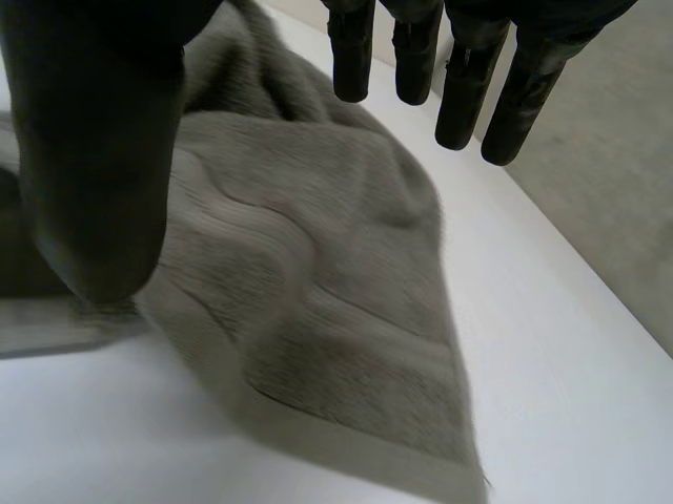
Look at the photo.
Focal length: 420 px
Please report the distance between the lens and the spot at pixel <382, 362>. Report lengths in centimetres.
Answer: 24.5 cm
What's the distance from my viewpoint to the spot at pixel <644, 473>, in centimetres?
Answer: 32.8 cm
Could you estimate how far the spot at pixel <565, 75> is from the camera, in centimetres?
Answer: 71.9 cm
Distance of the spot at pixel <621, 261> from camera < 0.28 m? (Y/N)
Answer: N
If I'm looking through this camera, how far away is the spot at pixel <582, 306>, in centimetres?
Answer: 50.8 cm
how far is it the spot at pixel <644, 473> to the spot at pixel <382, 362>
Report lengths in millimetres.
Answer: 259 mm
